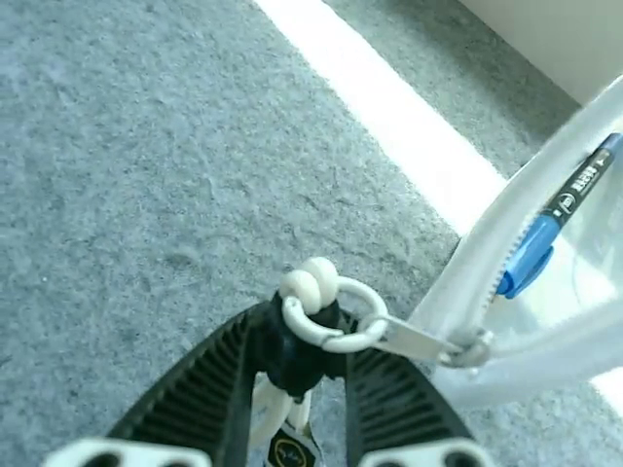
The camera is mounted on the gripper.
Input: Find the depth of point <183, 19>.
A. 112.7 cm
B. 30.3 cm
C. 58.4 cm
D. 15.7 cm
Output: B
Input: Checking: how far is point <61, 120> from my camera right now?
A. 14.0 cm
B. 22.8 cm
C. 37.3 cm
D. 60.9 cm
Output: B
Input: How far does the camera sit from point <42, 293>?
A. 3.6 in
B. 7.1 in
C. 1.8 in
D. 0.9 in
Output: B
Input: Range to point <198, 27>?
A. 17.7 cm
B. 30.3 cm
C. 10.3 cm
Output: B
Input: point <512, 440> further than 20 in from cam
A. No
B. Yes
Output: A
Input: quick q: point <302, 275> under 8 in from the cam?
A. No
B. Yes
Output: B
